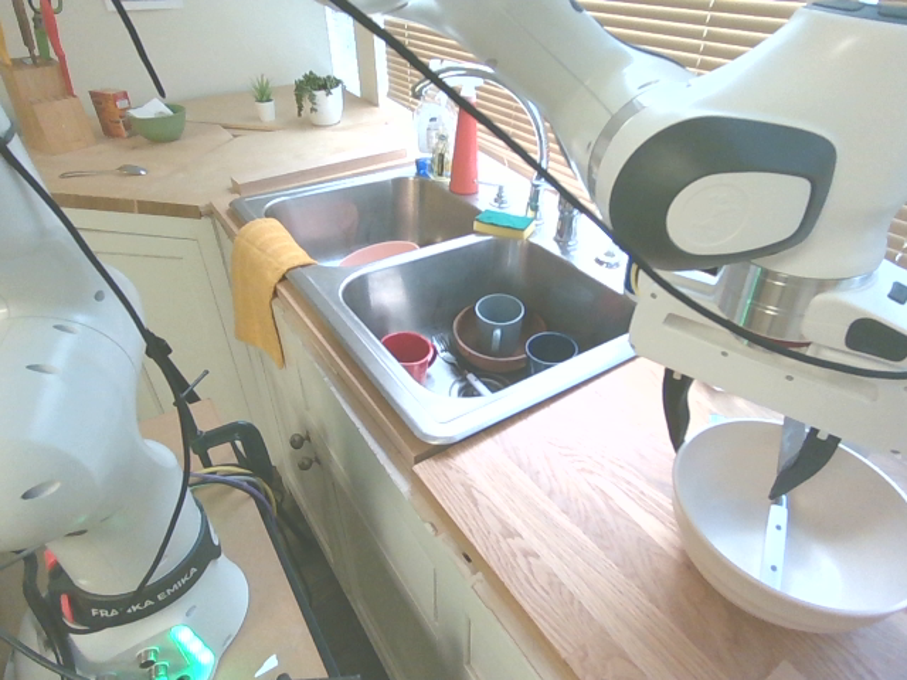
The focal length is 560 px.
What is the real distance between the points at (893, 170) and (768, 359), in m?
0.146
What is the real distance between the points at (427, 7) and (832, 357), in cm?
31.1
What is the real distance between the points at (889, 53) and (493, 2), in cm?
19.6
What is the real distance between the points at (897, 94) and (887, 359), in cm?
14.4
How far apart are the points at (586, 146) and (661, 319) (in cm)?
15.9
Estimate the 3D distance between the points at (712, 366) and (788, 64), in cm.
21.6
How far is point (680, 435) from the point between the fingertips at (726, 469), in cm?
4.7
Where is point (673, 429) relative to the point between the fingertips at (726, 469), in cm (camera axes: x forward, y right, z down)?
0.4, -4.3, -3.3
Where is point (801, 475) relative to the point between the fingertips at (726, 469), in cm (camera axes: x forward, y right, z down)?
-6.1, 2.6, -1.0
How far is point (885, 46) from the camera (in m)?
0.250
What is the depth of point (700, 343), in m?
0.415
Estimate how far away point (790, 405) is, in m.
0.389
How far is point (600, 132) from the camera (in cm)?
31.6
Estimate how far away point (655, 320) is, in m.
0.433
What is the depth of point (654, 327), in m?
0.437
